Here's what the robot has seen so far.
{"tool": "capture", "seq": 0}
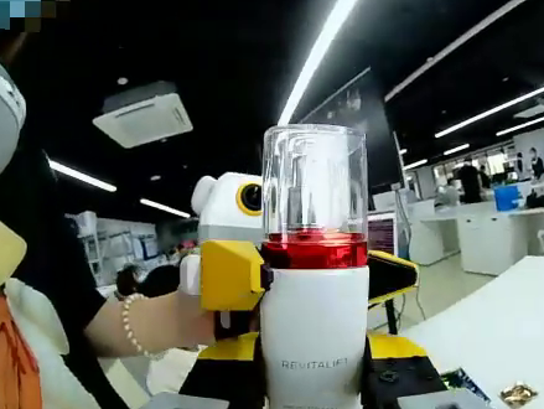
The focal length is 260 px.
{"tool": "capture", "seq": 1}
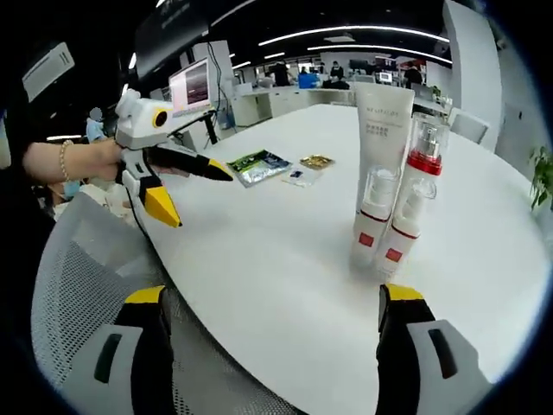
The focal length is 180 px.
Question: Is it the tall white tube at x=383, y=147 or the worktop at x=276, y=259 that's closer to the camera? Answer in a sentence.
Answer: The tall white tube is closer to the camera.

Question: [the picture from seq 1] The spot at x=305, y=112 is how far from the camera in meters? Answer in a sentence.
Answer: It's roughly 0.87 m from the lens.

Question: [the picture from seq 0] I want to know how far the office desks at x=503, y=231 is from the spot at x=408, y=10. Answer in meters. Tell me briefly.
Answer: 2.39 m

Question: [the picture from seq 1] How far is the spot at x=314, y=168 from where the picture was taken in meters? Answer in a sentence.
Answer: The depth is 0.39 m.

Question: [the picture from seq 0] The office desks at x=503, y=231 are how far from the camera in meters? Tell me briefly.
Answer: About 1.83 m.

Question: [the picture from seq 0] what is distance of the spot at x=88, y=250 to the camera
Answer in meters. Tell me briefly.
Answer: 4.54 m.

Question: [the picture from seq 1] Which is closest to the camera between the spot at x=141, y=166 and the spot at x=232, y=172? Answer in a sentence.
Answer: The spot at x=141, y=166 sits closer.

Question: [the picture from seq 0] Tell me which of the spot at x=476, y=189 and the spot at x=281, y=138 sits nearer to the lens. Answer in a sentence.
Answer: The closer one is the spot at x=281, y=138.

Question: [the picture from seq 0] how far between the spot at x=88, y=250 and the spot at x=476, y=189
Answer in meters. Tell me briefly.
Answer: ~7.68 m

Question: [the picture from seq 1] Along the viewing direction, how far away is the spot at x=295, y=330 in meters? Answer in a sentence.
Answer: The spot at x=295, y=330 sits about 0.15 m away.

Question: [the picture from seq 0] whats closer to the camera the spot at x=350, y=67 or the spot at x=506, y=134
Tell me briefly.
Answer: The spot at x=350, y=67, it seems.

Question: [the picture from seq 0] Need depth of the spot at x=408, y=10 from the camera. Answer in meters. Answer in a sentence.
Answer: I'd estimate 1.74 m.

